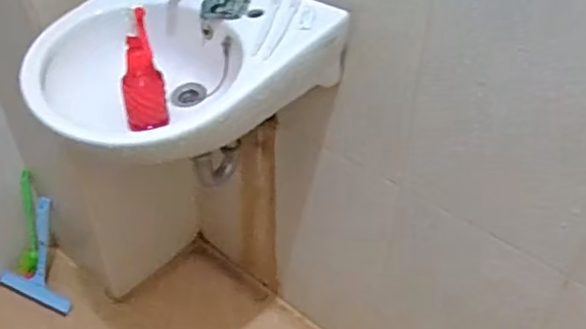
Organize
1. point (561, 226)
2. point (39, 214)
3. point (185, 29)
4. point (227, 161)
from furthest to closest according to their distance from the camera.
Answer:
1. point (39, 214)
2. point (227, 161)
3. point (185, 29)
4. point (561, 226)

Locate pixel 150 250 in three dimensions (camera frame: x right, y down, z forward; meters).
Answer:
(-0.388, 0.235, 1.650)

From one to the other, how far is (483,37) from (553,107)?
0.129 metres

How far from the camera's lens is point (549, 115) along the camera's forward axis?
2.859 feet

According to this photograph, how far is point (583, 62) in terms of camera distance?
0.803m

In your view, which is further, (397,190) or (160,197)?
(160,197)

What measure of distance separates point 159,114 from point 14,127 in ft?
2.247

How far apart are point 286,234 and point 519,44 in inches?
28.97

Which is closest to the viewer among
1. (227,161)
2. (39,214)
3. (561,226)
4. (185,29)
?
(561,226)

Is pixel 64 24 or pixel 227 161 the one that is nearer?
pixel 64 24

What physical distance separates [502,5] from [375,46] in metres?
0.207

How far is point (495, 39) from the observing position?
0.863 metres

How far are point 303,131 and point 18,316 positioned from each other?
3.021 feet

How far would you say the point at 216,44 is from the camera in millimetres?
1045

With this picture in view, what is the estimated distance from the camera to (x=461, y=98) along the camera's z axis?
0.948m

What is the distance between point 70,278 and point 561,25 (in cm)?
129.4

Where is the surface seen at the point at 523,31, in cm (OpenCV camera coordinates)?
(28.5, -16.6, 83.3)

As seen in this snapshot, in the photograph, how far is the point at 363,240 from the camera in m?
1.265

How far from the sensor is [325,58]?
3.252 feet

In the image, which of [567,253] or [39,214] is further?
[39,214]

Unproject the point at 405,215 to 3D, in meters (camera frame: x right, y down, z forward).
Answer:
(0.196, 0.091, 1.133)

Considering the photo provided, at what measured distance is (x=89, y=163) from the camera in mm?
1554

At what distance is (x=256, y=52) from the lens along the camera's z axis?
3.023ft
